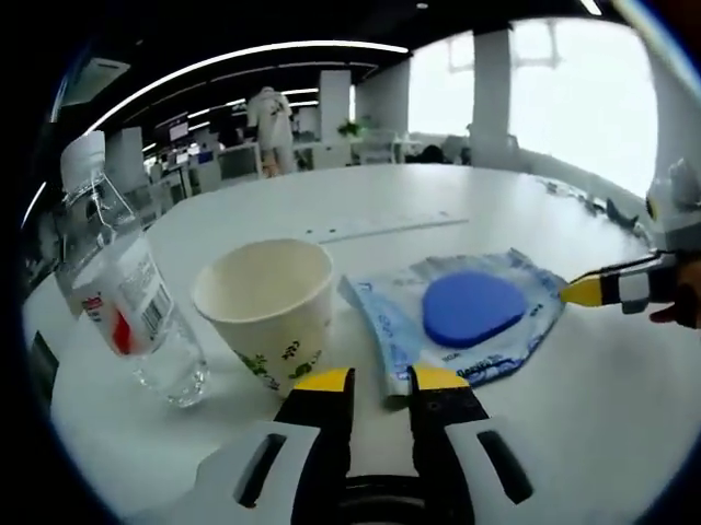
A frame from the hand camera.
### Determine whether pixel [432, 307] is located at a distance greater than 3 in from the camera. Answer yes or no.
yes

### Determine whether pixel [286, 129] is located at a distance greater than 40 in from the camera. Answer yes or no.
yes

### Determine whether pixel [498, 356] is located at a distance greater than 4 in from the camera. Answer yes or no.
yes

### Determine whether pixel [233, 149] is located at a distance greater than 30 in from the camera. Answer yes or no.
yes

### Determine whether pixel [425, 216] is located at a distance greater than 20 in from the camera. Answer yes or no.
no

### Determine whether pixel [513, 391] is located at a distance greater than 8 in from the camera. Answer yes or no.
no

